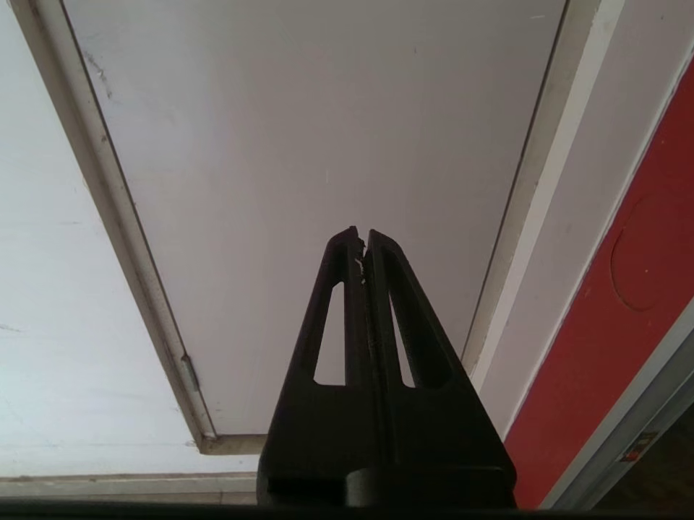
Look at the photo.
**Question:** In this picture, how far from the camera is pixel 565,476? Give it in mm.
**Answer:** 744 mm

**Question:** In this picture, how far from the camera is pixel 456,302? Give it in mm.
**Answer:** 773 mm

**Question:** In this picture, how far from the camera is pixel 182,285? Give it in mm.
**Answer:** 711 mm

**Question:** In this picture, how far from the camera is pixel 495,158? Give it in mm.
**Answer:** 600 mm

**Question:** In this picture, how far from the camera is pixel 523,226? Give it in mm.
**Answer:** 668 mm

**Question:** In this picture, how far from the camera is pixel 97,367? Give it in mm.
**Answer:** 794 mm

